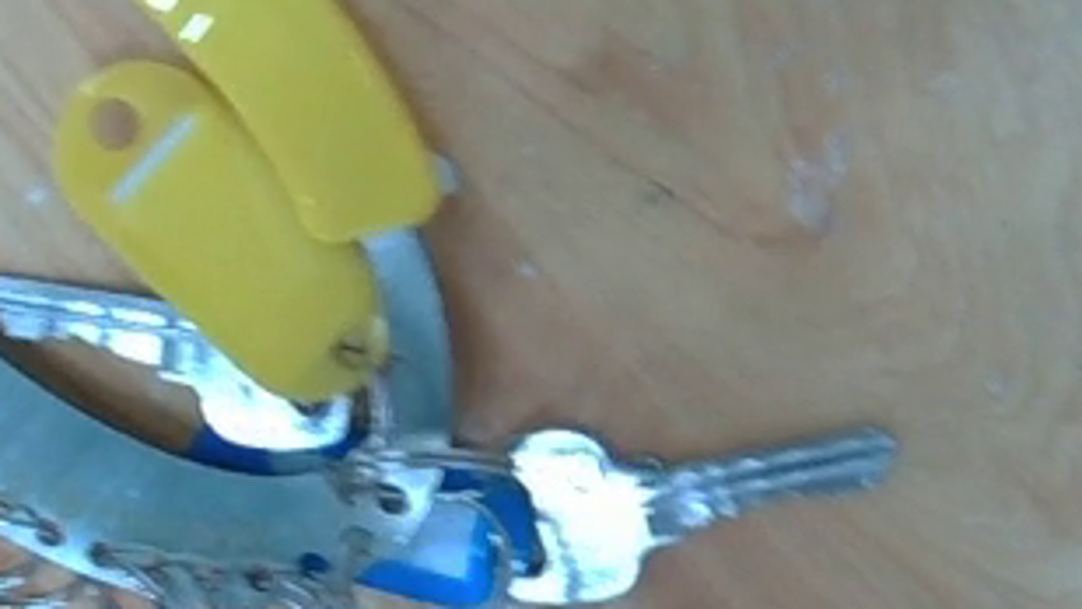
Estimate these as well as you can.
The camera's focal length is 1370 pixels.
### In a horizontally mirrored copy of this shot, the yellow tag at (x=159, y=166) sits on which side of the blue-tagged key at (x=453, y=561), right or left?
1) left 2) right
2

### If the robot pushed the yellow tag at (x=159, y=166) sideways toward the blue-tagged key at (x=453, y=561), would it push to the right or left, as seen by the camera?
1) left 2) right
2

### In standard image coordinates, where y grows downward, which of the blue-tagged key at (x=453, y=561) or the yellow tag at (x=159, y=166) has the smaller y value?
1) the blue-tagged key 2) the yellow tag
2

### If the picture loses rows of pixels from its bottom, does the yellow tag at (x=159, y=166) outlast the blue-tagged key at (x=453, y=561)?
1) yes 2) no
1

